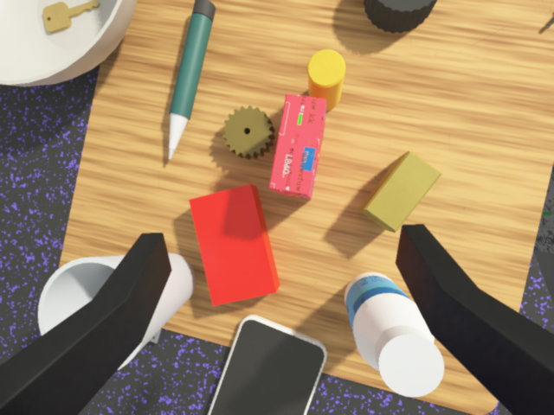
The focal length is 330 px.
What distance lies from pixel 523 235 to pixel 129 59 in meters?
0.373

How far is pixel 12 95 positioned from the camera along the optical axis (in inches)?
12.82

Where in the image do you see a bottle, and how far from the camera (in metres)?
(393, 335), 0.162 metres

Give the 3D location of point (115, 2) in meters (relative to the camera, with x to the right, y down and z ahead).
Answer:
(-0.149, -0.189, 0.305)

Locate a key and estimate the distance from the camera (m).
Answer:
[63, 15], 0.309 m

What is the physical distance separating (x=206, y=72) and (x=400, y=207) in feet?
0.669

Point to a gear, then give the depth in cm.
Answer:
(243, 127), 27.5 cm

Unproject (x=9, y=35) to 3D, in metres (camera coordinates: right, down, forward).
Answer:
(-0.248, -0.160, 0.307)

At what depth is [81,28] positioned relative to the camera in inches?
12.22

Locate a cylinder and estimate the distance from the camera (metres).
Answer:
[325,76], 0.228 metres

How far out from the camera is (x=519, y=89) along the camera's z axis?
266 mm

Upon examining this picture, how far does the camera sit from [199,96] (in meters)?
0.299

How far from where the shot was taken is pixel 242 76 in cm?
29.5

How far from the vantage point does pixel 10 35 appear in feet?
1.011

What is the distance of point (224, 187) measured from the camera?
29.6cm

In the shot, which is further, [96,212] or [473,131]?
[96,212]

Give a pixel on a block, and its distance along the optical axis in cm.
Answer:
[235,245], 26.6 cm

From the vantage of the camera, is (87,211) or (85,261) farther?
(87,211)

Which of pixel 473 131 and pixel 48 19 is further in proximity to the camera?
pixel 48 19

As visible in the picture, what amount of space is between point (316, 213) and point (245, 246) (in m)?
0.068

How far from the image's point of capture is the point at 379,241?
27.8 cm

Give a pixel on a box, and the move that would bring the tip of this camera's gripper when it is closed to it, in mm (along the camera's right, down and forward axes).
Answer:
[299,146], offset (12, -53, 101)

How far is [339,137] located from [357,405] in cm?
22.8
